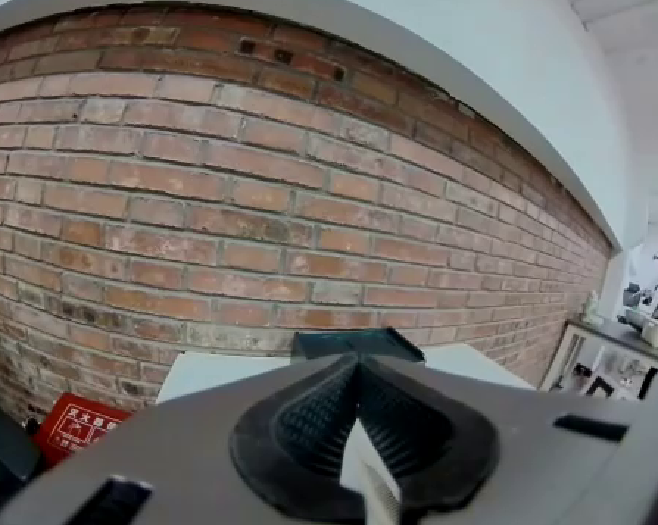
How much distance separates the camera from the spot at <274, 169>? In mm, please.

About 399 mm from the camera.

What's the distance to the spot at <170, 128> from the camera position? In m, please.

The spot at <170, 128> sits about 0.333 m away.

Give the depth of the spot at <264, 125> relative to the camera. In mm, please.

The camera is 375 mm from the spot at <264, 125>.

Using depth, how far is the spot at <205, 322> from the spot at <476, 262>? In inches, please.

That's roughly 28.6 in.

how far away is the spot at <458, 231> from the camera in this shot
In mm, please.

I'd say 544 mm.

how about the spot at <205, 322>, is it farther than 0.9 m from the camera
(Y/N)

N

